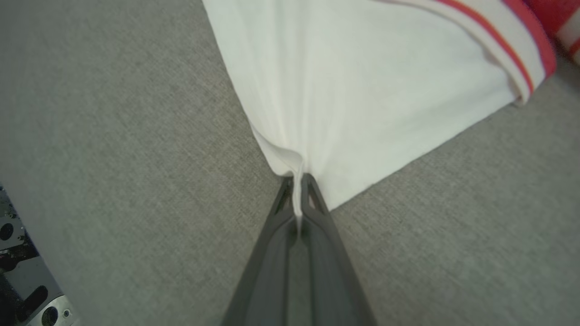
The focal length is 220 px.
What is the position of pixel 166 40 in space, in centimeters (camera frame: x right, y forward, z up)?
(-6.8, 12.0, 6.7)

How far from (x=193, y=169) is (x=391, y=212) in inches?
3.52

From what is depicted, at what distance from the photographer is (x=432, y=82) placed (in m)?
0.098

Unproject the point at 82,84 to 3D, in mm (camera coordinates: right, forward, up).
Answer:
(-118, 122, 44)

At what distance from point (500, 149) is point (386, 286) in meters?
0.078

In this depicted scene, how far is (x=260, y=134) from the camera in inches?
4.07

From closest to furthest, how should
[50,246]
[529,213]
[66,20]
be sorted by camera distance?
1. [529,213]
2. [50,246]
3. [66,20]

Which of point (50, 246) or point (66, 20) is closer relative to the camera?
point (50, 246)

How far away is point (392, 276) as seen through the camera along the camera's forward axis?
8.8 cm

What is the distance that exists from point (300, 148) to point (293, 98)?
24 millimetres

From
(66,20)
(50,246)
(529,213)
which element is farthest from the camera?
(66,20)

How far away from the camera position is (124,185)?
108 mm

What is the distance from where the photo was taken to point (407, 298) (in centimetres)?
8.6

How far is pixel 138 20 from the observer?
0.126 m

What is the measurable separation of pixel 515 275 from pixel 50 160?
0.751 ft

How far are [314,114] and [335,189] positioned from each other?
0.035 meters

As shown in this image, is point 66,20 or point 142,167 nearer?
point 142,167

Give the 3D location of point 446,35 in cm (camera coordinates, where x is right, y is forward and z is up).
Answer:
(7.2, 9.9, 5.8)

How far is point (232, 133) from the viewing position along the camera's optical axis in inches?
4.14

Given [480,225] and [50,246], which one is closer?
[480,225]

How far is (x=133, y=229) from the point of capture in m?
0.104

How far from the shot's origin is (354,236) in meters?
0.092
